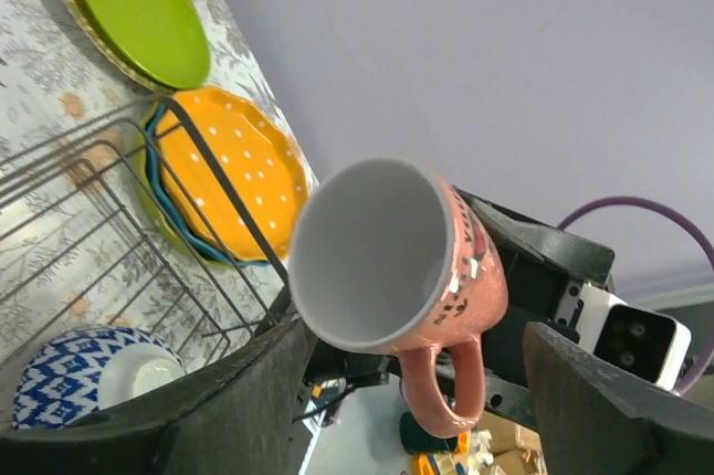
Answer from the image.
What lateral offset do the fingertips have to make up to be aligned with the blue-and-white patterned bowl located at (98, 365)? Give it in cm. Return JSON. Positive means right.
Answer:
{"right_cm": -20.6}
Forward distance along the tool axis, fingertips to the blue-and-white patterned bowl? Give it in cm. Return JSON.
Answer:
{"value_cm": 6.7}
